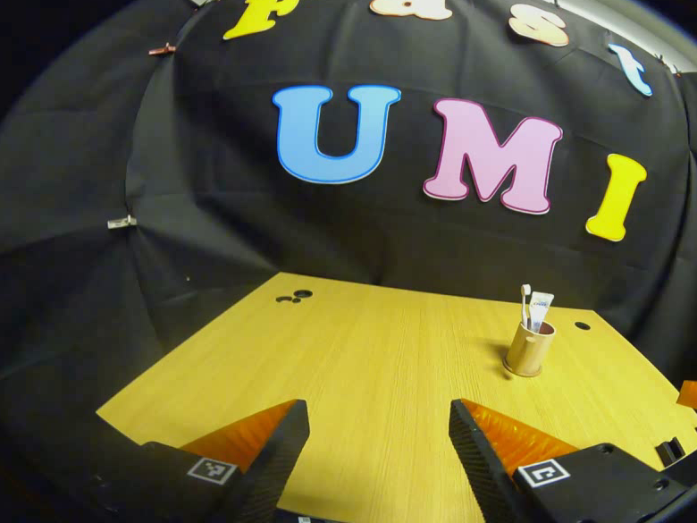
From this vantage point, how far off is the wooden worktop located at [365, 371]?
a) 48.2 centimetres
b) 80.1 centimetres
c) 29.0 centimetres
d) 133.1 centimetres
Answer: a
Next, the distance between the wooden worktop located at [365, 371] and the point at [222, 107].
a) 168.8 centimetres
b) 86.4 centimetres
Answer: b
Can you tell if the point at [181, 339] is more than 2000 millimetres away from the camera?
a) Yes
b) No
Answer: b
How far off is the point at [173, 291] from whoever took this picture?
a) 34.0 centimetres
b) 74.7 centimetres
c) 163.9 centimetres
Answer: b
